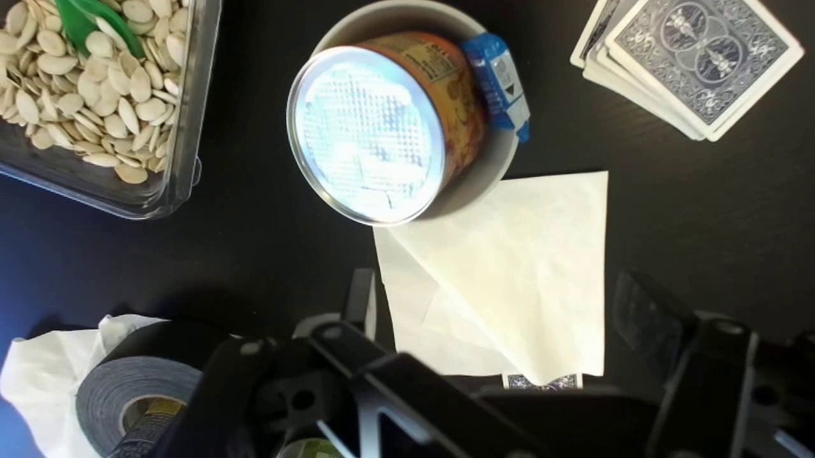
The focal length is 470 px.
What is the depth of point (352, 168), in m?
0.23
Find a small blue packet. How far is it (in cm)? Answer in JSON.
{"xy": [485, 49], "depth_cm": 20.0}
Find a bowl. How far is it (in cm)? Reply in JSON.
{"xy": [465, 194], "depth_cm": 25.9}
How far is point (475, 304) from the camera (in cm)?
35.5
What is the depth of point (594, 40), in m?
0.28
